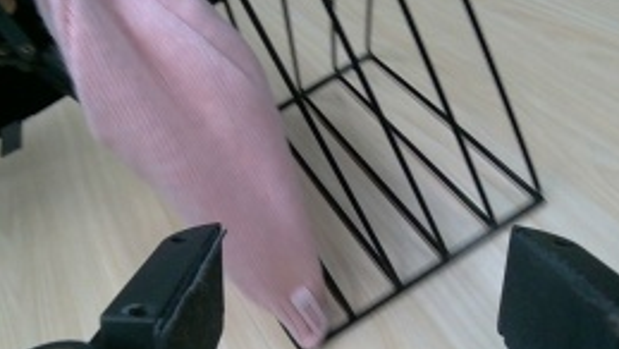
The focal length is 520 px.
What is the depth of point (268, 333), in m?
0.296
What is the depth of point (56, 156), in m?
0.460
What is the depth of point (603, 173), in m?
0.294
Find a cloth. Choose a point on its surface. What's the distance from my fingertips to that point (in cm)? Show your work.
Where the fingertips would meet: at (353, 252), depth ≈ 11.2 cm
Cloth: at (163, 68), depth ≈ 18.8 cm
Forward = object depth - fingertip depth = 18.8 - 11.2 = 7.6 cm
Right of the fingertips ≈ -6.3 cm
Down from the fingertips ≈ -6.2 cm
Distance = √(forward² + right² + down²) = √(7.6² + (-6.3)² + (-6.2)²) = 11.7 cm
